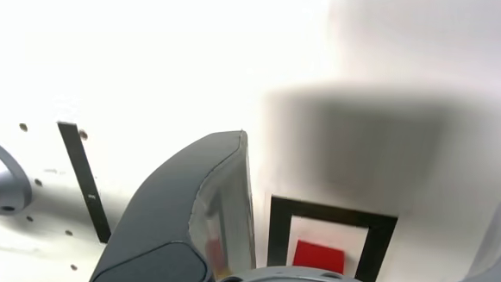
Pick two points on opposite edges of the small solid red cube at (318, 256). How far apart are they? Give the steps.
True size ≈ 4.1 cm
Opposite edges: (296, 252), (344, 261)
Size in pixels = √((344 - 296)² + (261 - 252)²) = 49 px
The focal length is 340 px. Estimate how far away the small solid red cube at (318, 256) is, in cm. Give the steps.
Depth = focal length · true size / size in pixels = 340 · 4.1 / 49 = 28.4 cm
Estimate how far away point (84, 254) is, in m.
0.397
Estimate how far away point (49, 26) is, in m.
0.241
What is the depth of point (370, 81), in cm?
20.4
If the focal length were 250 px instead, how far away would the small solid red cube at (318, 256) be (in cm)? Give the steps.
Depth = focal length · true size / size in pixels = 250 · 4.1 / 49 = 20.9 cm
